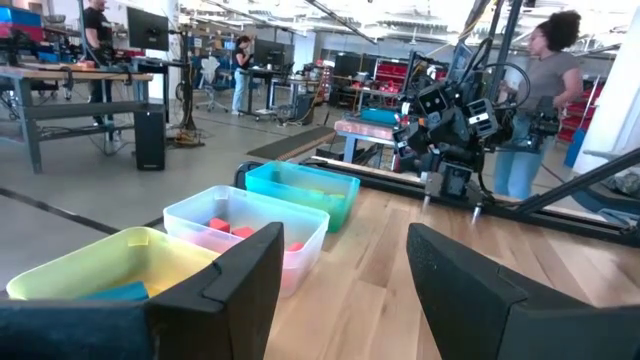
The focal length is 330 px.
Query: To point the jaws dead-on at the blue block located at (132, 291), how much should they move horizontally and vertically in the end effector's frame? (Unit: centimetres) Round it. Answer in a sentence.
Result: In the end effector's frame, pointing the fingers straight at the blue block located at (132, 291) calls for a shift of 19 centimetres left and 14 centimetres down.
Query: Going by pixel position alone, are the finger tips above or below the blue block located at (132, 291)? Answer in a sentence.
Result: In the image, the finger tips are above the blue block located at (132, 291).
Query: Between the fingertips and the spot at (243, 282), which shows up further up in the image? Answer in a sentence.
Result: In the image, the fingertips appear further up.
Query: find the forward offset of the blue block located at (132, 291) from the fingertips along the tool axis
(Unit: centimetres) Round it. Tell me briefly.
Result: Approximately 15 centimetres.
